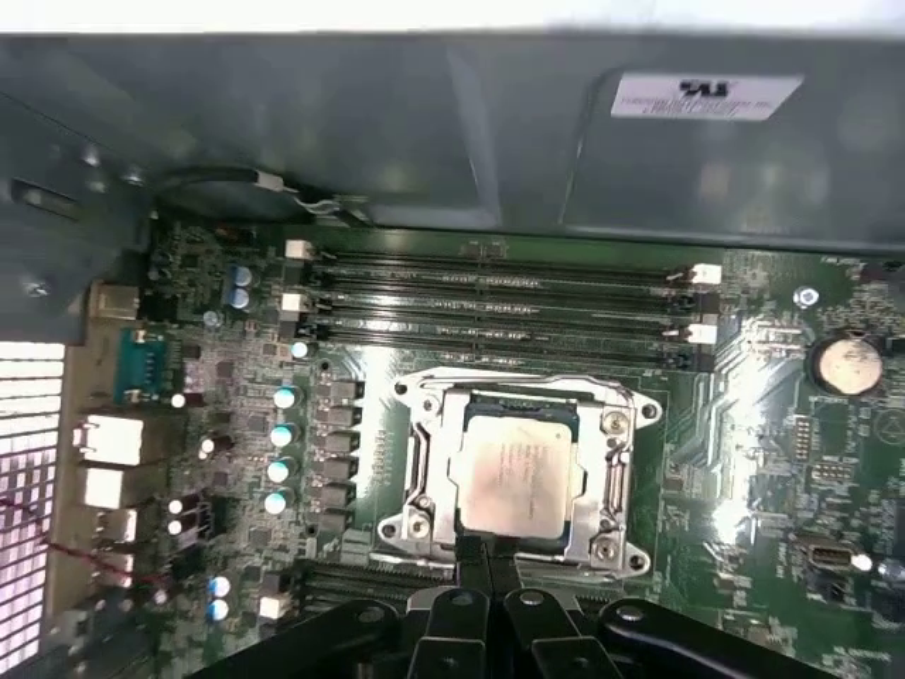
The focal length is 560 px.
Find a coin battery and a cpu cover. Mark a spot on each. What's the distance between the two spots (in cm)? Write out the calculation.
Coin battery: at (843, 365), depth ≈ 19.5 cm
Cpu cover: at (423, 476), depth ≈ 21.4 cm
Difference across the image ≈ 15.4 cm
Depth difference = 21.4 − 19.5 = 1.9 cm
Distance = √(difference across the image² + depth difference²) = √(15.4² + 1.9²) = 15.5 cm
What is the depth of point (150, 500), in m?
0.225
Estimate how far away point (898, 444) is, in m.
0.198
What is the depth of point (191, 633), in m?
0.230
